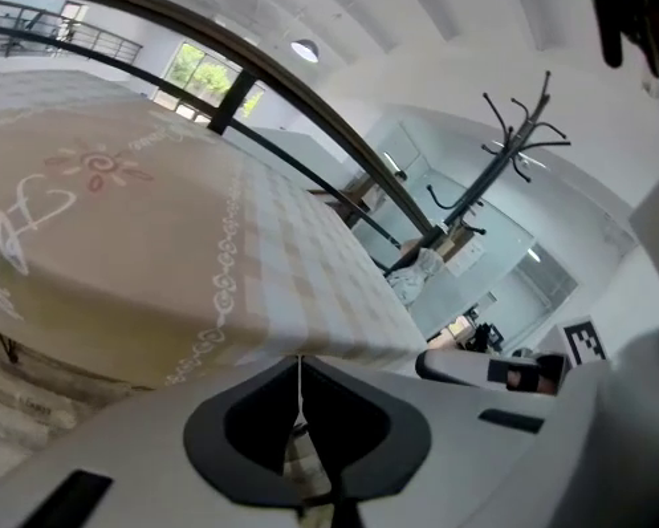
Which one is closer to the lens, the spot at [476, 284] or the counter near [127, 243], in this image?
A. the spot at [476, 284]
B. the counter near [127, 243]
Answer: B. the counter near [127, 243]
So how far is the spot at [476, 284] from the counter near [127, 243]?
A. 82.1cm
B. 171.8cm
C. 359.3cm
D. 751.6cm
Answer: C. 359.3cm
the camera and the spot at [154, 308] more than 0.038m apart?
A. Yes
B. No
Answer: A. Yes
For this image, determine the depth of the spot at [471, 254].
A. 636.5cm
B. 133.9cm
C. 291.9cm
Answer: C. 291.9cm
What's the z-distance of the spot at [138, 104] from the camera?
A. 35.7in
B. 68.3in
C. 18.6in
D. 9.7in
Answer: D. 9.7in
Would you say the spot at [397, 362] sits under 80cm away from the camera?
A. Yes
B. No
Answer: A. Yes
